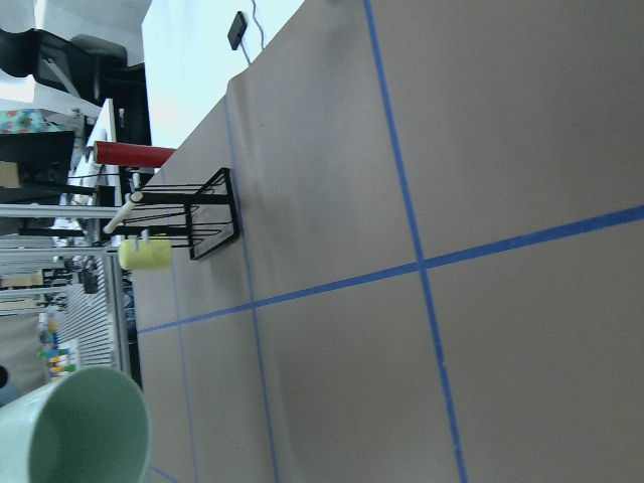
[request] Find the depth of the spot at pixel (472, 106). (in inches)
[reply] 17 inches.
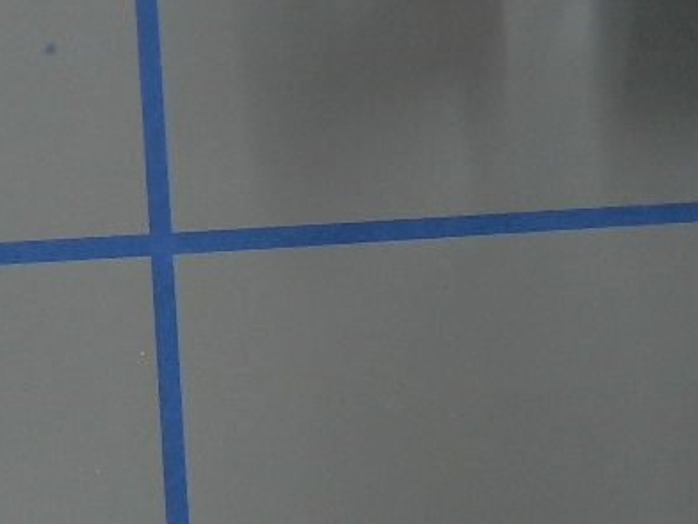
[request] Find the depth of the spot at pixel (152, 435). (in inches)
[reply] 15 inches.
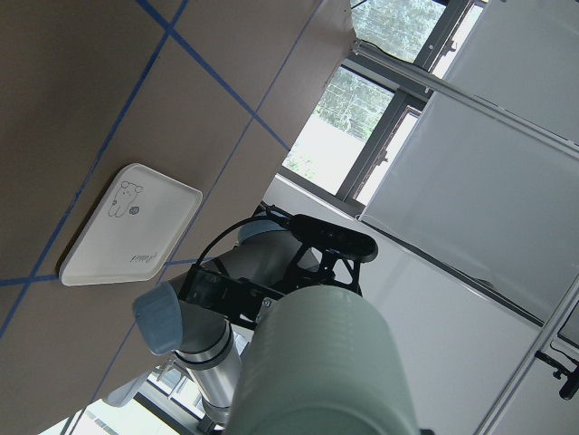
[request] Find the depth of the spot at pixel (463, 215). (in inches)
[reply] 96 inches.
